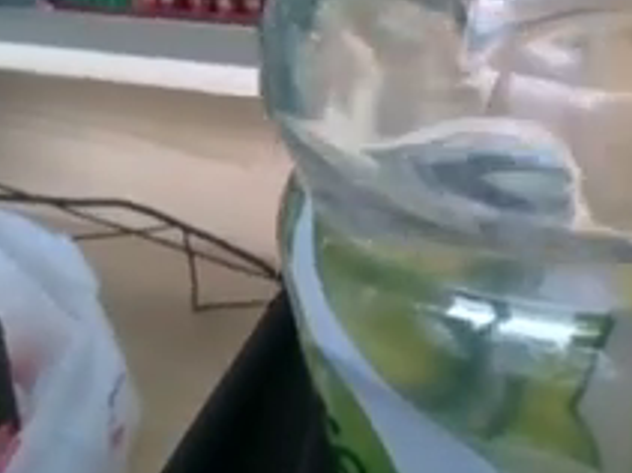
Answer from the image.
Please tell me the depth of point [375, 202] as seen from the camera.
3.0 in.
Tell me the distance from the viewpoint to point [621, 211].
2.7 in.
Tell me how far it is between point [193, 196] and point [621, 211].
29.6 in.
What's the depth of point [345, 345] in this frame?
3.1 in.
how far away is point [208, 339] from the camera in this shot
26.0 in.
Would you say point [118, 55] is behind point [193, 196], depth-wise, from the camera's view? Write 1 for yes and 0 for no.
0
